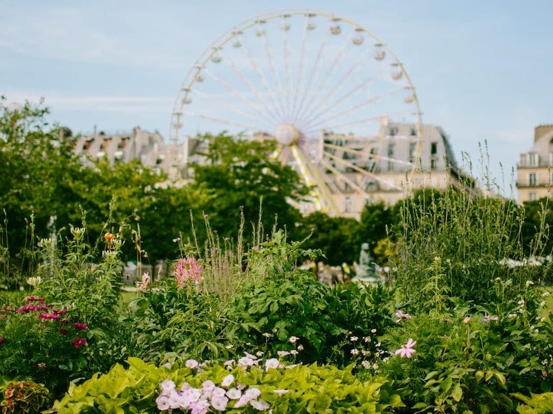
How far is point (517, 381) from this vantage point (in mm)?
6151

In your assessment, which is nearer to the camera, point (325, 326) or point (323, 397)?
point (323, 397)

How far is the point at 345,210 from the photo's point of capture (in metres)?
66.3

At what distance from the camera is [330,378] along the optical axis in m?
5.68

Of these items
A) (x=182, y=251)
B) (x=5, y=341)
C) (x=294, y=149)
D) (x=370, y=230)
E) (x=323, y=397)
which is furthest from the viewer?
(x=370, y=230)

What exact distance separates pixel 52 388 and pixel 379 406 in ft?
8.52

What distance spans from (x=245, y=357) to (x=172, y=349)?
107cm

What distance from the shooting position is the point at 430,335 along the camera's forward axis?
6110 millimetres

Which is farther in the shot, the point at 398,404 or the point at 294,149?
the point at 294,149

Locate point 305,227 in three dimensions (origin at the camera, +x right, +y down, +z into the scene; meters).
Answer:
(1.46, 1.03, 42.86)

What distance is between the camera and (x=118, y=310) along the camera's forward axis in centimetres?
834

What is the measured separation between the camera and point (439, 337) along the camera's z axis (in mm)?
6056

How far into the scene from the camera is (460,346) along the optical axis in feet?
19.6

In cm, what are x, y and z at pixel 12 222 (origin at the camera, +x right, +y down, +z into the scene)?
(-1186, 70, 3893)

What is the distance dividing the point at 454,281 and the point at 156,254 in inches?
1232

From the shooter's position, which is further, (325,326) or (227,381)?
(325,326)

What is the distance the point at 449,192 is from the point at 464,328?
314 cm

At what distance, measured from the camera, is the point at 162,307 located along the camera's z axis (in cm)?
743

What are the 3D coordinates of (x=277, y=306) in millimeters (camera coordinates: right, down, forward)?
(10, 778, 6624)

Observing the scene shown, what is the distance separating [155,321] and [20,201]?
27.0 m

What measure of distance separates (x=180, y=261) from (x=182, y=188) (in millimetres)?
28663

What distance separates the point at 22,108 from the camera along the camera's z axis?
110 ft

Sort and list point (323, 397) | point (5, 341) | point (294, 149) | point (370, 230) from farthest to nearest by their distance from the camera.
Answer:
point (370, 230), point (294, 149), point (5, 341), point (323, 397)
